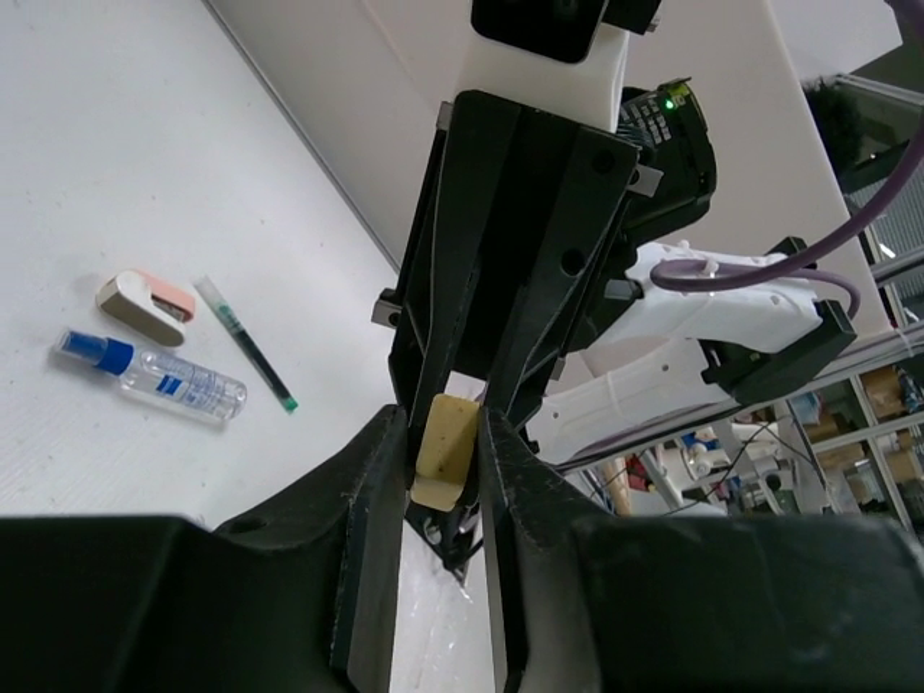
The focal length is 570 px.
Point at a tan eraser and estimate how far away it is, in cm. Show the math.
Location: (442, 452)
Endpoints: (433, 508), (458, 397)
Span in the image = √((458 - 433)² + (508 - 397)²) = 114 px
Real span ≈ 3.2 cm
Distance from the camera = focal length · real span / span in the image = 570 · 3.2 / 114 = 16.0 cm
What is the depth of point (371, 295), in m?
0.726
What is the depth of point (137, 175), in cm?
48.0
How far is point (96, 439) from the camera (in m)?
0.364
